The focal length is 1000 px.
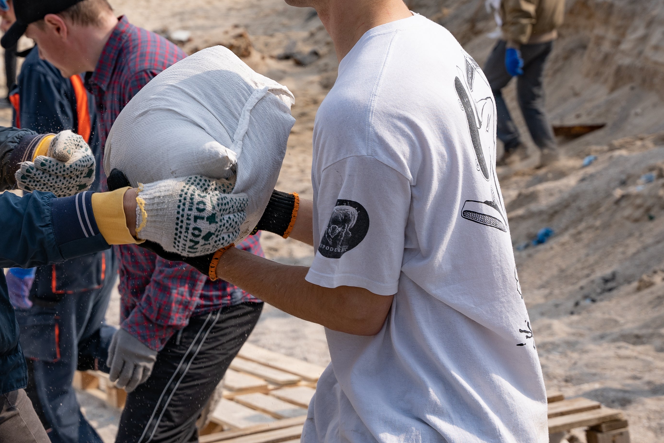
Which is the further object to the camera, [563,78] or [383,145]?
[563,78]

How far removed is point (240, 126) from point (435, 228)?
20.7 inches

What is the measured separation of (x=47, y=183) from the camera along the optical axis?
85.3 inches

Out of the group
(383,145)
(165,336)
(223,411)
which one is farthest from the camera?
(223,411)

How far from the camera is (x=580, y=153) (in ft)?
28.5

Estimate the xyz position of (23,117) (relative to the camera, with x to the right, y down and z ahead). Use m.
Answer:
(-1.20, -0.40, 3.84)

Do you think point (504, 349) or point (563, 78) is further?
point (563, 78)

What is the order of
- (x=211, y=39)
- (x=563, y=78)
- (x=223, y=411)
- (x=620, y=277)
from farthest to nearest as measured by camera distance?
(x=211, y=39)
(x=563, y=78)
(x=620, y=277)
(x=223, y=411)

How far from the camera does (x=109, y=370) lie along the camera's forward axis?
2903mm

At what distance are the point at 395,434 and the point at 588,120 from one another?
7.89 metres

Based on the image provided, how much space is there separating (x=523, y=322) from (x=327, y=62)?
10752 mm

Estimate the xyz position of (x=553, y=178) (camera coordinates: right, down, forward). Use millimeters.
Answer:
(1791, -354, 8270)

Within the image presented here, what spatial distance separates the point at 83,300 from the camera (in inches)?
155

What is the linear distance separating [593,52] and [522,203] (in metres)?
2.50

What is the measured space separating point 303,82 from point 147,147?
9957 millimetres

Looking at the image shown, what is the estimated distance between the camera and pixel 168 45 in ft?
10.6

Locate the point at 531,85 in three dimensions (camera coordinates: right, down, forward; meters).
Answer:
(1.64, -1.12, 8.38)

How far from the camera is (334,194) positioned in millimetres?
1766

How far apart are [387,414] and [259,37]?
39.9 ft

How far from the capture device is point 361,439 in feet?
5.89

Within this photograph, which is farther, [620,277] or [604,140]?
[604,140]

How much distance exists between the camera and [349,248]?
1749mm

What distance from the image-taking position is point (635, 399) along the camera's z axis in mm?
4763
